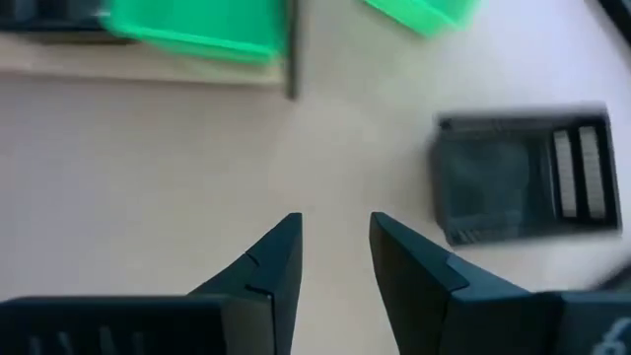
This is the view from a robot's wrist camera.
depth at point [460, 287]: 6.1 cm.
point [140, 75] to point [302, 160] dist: 16.2 cm.
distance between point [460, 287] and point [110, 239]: 33.3 cm.
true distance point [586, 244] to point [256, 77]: 37.1 cm.
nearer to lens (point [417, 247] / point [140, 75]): Point [417, 247].
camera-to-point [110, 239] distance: 30.5 cm.
